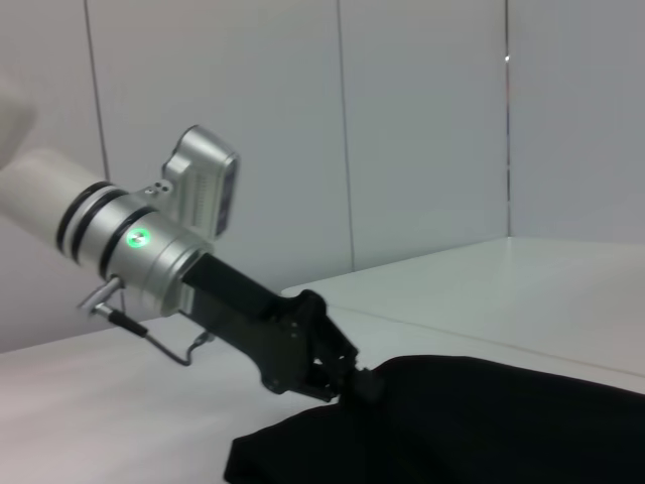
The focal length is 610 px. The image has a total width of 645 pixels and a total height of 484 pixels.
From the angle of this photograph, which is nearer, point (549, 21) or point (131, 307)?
point (131, 307)

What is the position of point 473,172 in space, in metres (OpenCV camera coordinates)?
(0.279, -0.136, 1.179)

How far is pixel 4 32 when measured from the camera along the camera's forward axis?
72.5 cm

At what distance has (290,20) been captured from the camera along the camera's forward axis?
36.63 inches

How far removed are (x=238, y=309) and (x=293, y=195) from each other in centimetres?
59.9

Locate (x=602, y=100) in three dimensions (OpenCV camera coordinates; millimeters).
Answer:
(467, -244, 1052)

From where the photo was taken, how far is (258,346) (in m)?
0.386

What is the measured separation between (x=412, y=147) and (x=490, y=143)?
19.5 cm

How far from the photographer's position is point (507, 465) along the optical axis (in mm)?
329

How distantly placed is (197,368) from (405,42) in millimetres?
709

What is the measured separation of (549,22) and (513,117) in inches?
7.03

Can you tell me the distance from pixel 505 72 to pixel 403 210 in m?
0.357

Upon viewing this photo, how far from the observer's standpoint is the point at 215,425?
45.8 cm

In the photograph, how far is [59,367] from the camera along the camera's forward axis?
625 millimetres

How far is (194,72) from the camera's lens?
0.857 m

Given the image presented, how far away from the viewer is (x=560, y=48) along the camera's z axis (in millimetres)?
1093

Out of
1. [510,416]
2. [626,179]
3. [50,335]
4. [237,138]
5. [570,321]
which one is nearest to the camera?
[510,416]

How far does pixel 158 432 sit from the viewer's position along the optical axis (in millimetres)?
454

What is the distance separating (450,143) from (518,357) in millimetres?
659

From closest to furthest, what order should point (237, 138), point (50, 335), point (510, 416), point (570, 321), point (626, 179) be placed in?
point (510, 416) → point (570, 321) → point (50, 335) → point (237, 138) → point (626, 179)

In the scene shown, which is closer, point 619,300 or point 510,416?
point 510,416

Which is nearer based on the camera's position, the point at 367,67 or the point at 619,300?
the point at 619,300

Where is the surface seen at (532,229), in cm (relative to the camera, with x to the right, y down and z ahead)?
(40.1, -2.7, 120.5)
